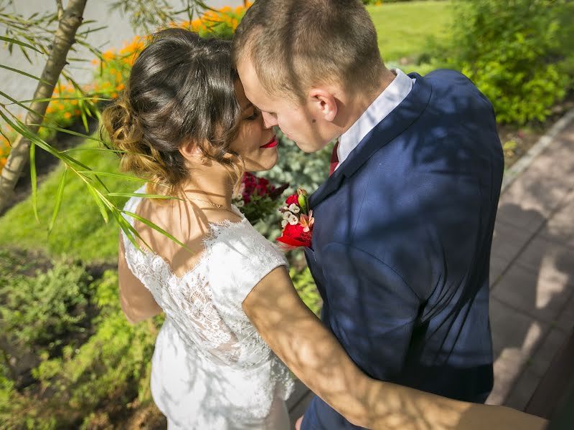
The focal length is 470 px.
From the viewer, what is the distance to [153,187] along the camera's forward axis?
191cm

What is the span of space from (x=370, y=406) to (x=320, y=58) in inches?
44.1

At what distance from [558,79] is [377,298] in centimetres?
590

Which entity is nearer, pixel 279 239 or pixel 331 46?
pixel 331 46

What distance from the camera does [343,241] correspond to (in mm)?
1502

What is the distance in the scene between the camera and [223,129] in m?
1.81

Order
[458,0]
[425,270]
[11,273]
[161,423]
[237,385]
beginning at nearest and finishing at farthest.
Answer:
[425,270] → [237,385] → [161,423] → [11,273] → [458,0]

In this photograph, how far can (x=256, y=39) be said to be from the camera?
164 cm

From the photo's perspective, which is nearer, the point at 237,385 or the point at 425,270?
the point at 425,270

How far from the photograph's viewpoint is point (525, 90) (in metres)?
5.97

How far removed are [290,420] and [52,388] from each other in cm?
173

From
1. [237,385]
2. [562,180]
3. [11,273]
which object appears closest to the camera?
[237,385]

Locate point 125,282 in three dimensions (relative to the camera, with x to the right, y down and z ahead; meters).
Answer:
(-0.80, 0.33, 2.33)

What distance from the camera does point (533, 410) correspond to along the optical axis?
264cm

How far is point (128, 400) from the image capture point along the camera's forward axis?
133 inches

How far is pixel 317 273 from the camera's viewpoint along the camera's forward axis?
6.20 ft

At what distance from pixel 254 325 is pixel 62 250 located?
3.43 meters

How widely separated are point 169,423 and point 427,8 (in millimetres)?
10517

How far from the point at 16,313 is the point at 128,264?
1991 mm

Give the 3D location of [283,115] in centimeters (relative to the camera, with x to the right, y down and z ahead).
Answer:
(-1, -37, 175)

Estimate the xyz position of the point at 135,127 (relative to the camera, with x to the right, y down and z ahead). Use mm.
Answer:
(-588, -338, 1837)

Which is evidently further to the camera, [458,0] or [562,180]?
[458,0]

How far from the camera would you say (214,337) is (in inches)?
77.1
